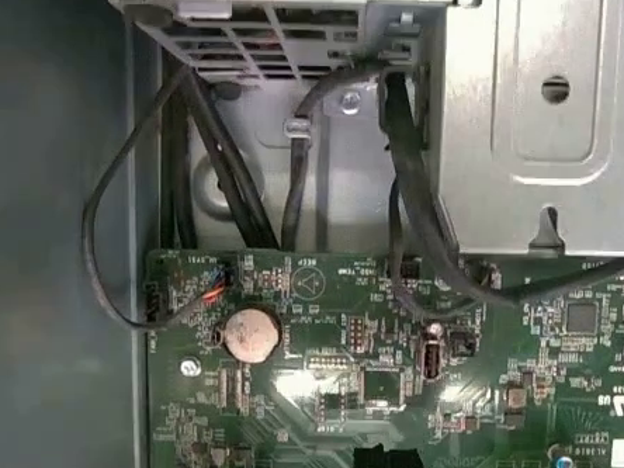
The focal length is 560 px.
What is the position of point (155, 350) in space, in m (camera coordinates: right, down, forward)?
(-0.060, 0.045, 0.216)

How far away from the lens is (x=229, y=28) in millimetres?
148

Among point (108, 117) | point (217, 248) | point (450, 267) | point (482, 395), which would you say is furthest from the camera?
point (217, 248)

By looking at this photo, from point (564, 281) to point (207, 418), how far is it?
14.4 cm

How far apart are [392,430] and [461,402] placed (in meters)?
0.029

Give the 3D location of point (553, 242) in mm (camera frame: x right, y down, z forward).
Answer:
(54, 2, 122)

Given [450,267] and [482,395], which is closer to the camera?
[450,267]

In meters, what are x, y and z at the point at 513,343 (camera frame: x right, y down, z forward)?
(0.077, 0.042, 0.205)

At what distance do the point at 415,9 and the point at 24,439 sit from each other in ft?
0.460

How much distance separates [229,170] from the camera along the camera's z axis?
8.52 inches

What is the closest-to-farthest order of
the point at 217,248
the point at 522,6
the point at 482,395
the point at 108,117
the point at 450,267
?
the point at 522,6 → the point at 450,267 → the point at 108,117 → the point at 482,395 → the point at 217,248

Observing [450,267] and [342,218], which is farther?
[342,218]

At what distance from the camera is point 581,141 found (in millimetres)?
118

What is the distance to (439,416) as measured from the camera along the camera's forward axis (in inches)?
8.23

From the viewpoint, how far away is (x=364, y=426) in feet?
0.694

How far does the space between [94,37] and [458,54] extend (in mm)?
116

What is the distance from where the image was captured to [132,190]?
0.673ft

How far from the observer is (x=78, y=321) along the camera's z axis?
0.169 m

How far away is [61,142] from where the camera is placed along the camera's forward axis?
0.158 metres

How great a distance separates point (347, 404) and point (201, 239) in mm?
88

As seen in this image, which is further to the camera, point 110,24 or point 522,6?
point 110,24

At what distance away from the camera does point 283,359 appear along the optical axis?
0.212 meters

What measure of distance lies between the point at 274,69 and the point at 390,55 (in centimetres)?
4.8
